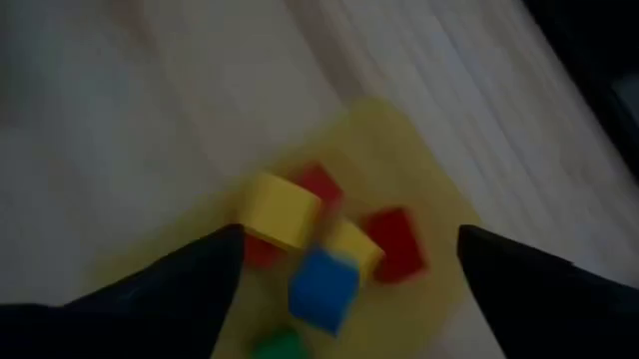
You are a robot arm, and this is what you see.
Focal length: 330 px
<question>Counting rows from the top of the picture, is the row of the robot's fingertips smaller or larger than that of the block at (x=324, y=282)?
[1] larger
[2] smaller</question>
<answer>2</answer>
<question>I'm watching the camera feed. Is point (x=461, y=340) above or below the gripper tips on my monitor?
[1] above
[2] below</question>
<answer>2</answer>
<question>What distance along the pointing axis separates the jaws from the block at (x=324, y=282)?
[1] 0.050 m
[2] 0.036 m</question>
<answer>1</answer>
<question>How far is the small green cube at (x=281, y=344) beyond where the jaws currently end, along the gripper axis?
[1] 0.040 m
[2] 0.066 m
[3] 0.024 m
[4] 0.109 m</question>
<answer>1</answer>
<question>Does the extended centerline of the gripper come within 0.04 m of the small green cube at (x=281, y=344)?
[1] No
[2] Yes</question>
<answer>1</answer>
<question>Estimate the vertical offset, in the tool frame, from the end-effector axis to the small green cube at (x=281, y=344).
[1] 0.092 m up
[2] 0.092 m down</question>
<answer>2</answer>
